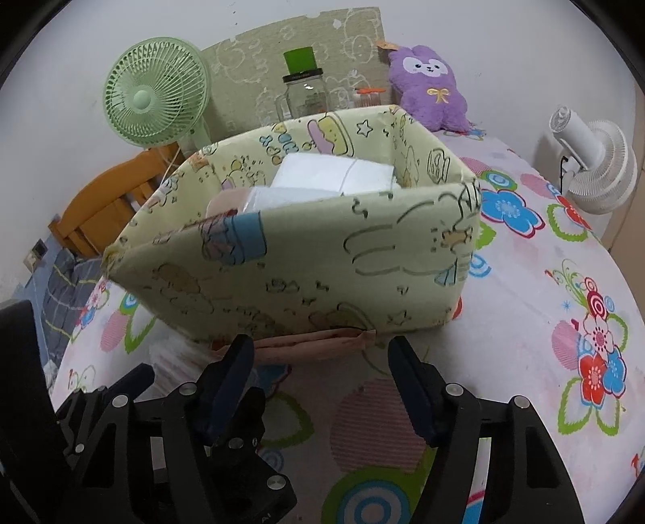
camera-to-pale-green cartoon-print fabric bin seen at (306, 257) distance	9.4 cm.
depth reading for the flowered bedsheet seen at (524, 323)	12.4 cm.
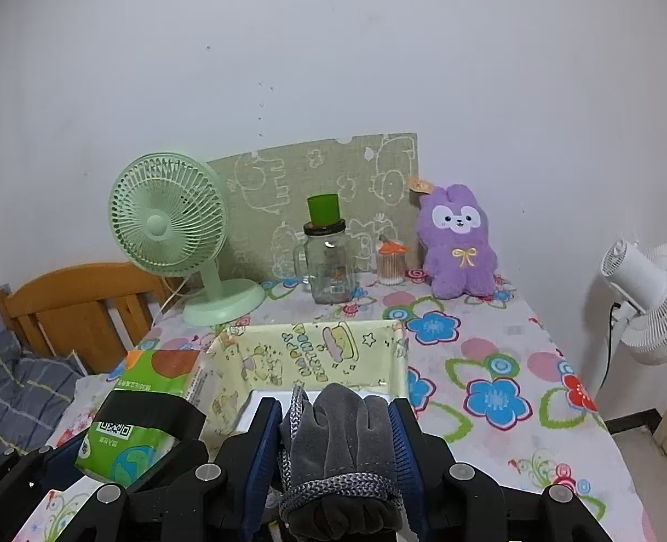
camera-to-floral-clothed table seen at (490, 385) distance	35.2 cm.
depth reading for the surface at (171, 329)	59.1 cm.
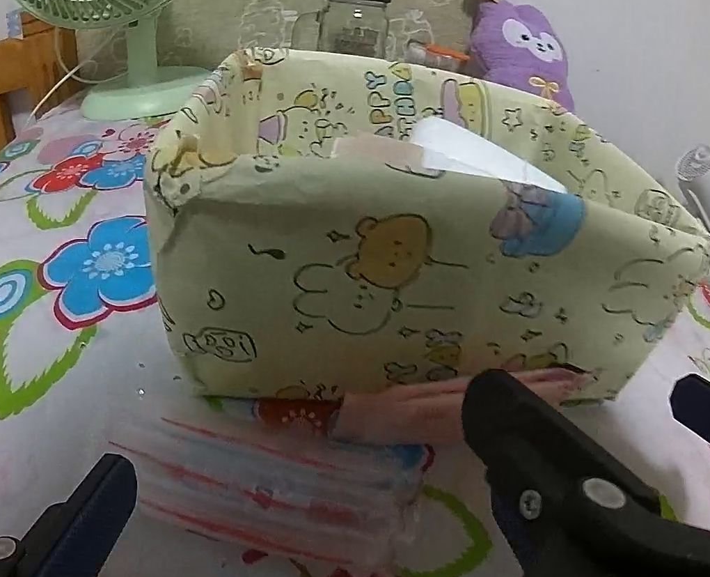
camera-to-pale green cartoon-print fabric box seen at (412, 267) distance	11.1 cm.
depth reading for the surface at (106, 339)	16.6 cm.
